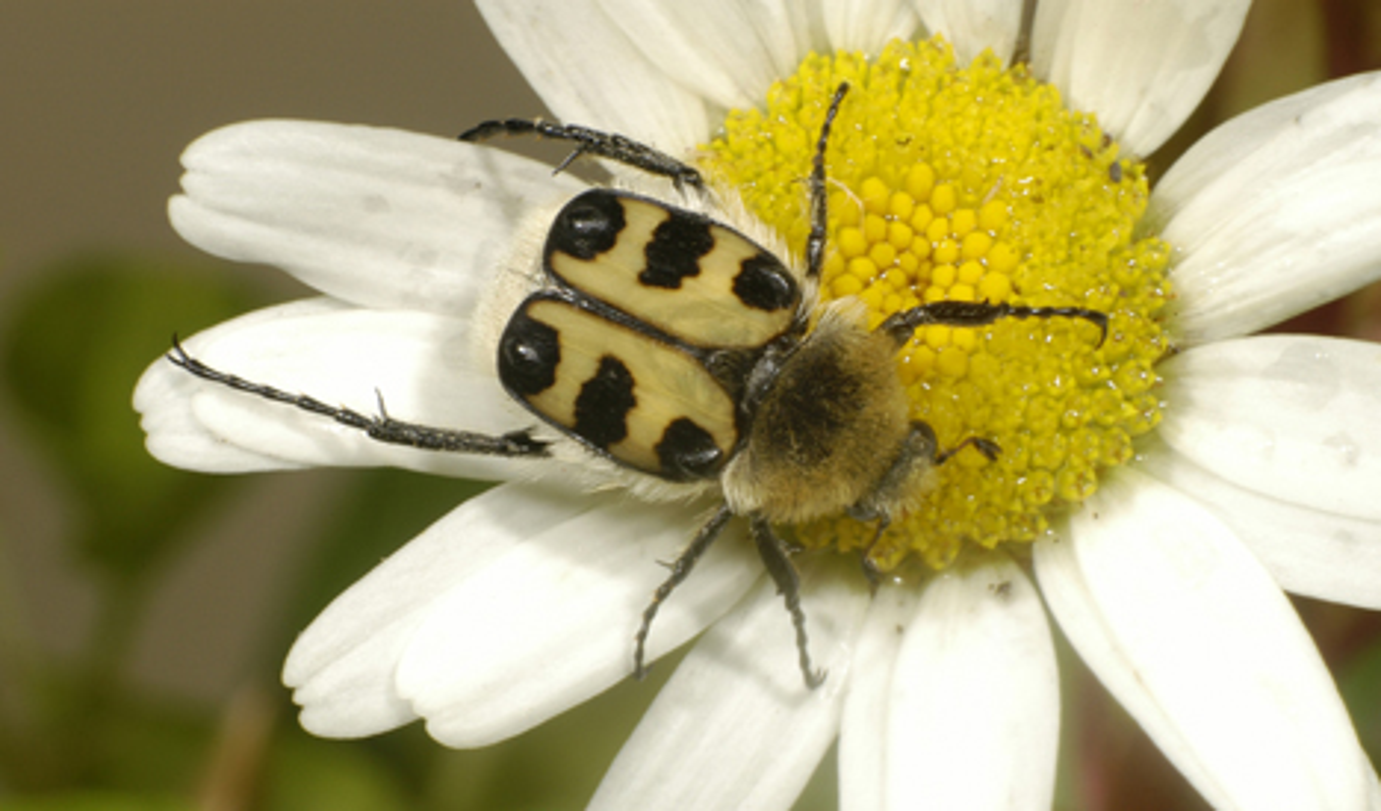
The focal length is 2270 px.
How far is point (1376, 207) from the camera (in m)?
0.054
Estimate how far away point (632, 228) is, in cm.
5.8
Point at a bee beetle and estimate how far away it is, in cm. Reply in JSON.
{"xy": [700, 367], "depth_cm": 5.8}
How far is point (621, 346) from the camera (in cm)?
5.8
